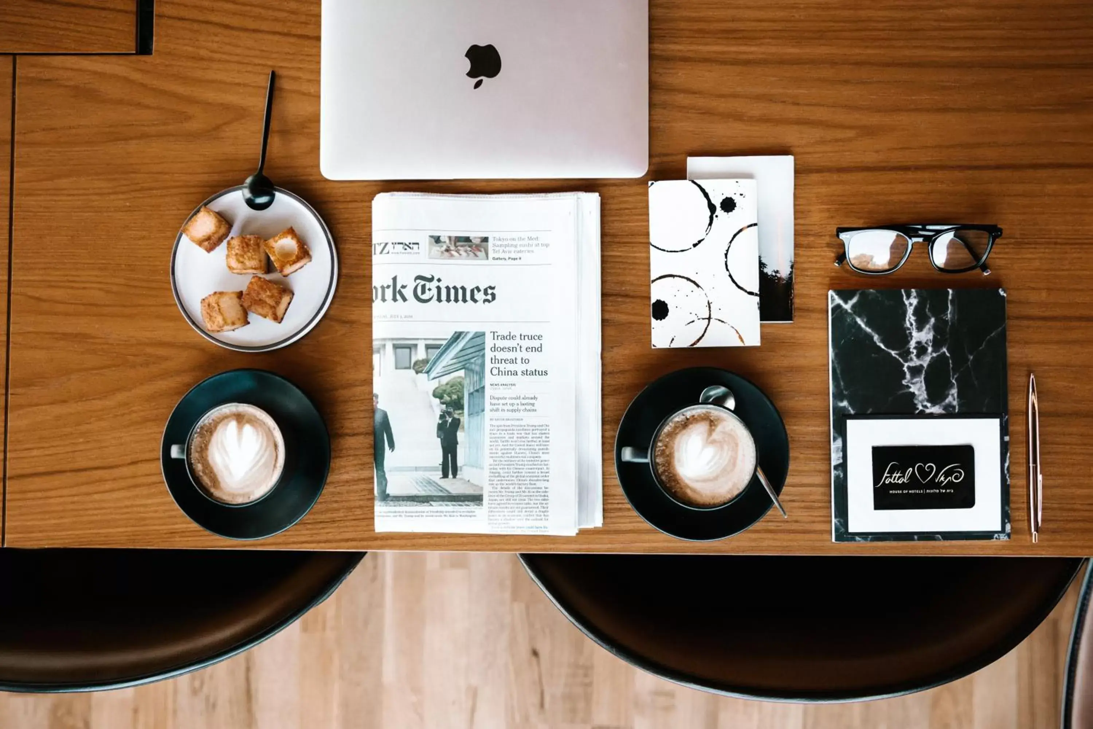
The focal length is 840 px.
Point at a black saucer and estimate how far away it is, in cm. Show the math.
Pixel: (674, 400)
Edge pixels: (692, 540), (712, 367)
Size in the image = √((712 - 692)² + (540 - 367)²) = 174 px
Actual size ≈ 14.8 cm
Distance from the camera = focal length × actual size / size in the image = 840 × 14.8 / 174 = 71.4 cm
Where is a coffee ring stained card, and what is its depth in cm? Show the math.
Pixel: (704, 262)
Edge pixels: (702, 182), (706, 346)
Size in the image = √((706 - 702)² + (346 - 182)²) = 164 px
Actual size ≈ 14.3 cm
Distance from the camera = focal length × actual size / size in the image = 840 × 14.3 / 164 = 73.2 cm
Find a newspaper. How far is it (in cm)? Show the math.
Pixel: (486, 363)
Edge pixels: (483, 196), (490, 530)
Size in the image = √((490 - 483)² + (530 - 196)²) = 334 px
Actual size ≈ 29.4 cm
Distance from the camera = focal length × actual size / size in the image = 840 × 29.4 / 334 = 73.9 cm
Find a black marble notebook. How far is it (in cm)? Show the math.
Pixel: (919, 389)
Edge pixels: (917, 291), (917, 538)
Size in the image = 538 - 291 = 247 px
Actual size ≈ 21.5 cm
Distance from the camera = focal length × actual size / size in the image = 840 × 21.5 / 247 = 73.1 cm
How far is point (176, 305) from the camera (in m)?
0.748
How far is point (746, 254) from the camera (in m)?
0.729
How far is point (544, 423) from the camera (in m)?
0.735
